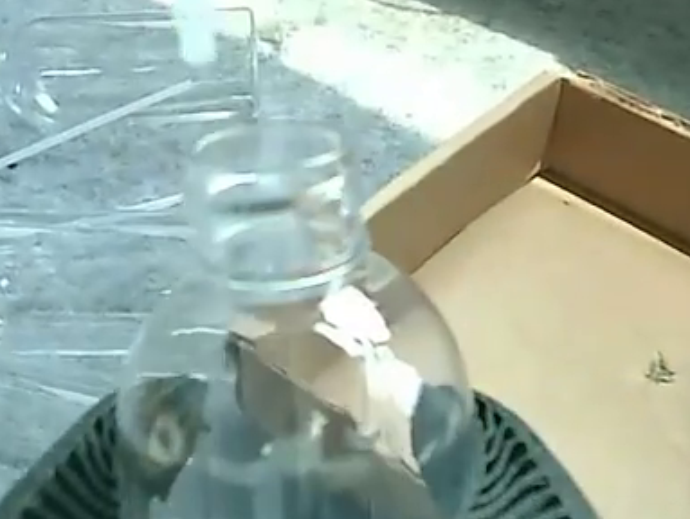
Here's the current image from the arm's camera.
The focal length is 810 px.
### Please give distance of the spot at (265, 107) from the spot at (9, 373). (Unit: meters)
Somewhere around 0.147 m.

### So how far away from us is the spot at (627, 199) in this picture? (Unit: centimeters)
Looks like 27.9 cm.

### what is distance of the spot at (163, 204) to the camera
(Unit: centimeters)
Its depth is about 28.6 cm.

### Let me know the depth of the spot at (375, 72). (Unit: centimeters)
I'd estimate 34.7 cm.

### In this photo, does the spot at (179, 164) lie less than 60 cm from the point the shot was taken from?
yes

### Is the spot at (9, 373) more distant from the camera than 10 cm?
yes

